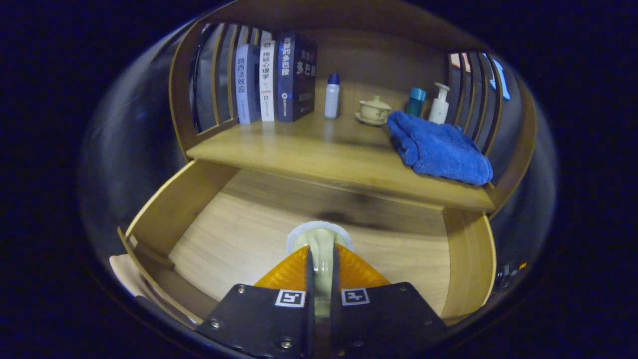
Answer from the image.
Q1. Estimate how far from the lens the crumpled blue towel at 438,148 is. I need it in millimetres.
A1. 170

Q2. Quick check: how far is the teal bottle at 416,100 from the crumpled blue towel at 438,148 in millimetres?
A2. 225

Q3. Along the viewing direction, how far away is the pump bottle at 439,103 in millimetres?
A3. 273

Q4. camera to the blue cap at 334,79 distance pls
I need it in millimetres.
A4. 306

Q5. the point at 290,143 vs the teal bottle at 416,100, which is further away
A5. teal bottle at 416,100

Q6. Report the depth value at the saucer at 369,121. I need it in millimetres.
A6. 339

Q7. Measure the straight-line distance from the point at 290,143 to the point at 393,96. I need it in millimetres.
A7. 355

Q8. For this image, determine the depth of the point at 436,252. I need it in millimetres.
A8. 213

